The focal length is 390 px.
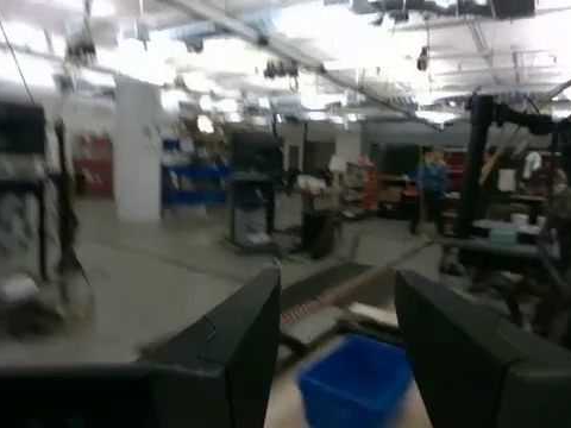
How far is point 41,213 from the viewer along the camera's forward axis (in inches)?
136.70

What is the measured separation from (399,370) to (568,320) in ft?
0.963

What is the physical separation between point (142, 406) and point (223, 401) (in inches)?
0.82

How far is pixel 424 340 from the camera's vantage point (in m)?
0.084

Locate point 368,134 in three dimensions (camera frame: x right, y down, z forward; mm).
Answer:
(1146, -1093, 5288)

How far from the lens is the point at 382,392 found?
55.2cm

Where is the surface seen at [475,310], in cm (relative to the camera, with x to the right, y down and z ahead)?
(3.8, 1.9, 7.5)

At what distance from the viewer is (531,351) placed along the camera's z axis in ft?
0.195

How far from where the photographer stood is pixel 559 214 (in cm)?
32.6

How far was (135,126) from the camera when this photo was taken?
5.143 m

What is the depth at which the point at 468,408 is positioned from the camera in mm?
66

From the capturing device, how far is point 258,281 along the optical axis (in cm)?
9.5

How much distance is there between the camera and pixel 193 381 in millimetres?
45

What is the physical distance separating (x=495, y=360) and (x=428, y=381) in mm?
27

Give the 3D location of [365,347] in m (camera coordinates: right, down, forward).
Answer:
(0.124, 0.206, 0.586)
